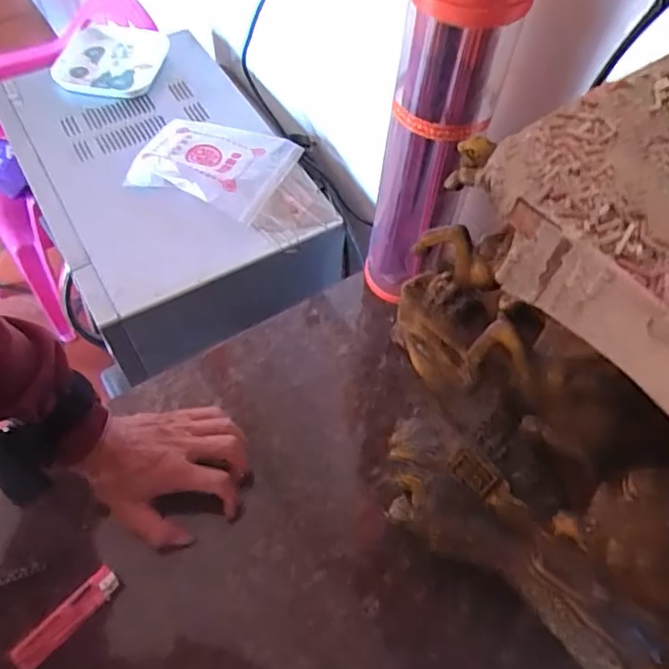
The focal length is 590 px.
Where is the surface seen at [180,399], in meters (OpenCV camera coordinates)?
(-0.150, 0.064, 0.577)

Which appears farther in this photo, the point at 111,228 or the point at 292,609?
the point at 111,228

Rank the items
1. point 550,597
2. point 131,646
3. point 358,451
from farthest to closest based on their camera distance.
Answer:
point 358,451 > point 131,646 > point 550,597

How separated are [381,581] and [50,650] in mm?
260

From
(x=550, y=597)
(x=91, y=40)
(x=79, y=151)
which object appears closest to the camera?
(x=550, y=597)

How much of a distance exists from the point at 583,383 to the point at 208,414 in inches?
13.42

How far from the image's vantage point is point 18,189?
1246 millimetres

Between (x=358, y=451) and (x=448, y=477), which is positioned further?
(x=358, y=451)

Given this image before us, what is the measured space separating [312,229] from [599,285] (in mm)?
580

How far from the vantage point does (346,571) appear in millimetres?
501

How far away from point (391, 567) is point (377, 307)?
266 millimetres

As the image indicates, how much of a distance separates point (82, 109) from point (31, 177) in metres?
0.134

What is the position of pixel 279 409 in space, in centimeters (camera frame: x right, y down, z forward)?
(-5.3, 7.2, 57.3)

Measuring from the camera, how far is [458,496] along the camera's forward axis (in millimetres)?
462

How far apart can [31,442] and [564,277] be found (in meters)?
0.411

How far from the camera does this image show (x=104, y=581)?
47.5 centimetres

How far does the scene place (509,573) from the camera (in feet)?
1.415

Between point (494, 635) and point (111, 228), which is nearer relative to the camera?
point (494, 635)

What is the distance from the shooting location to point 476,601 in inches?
19.06

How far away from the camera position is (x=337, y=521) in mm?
522

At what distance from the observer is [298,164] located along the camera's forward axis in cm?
76.4

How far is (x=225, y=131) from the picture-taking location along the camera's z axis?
78.7 cm

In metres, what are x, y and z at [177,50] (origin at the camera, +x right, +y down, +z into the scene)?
(-0.241, -0.435, 0.910)
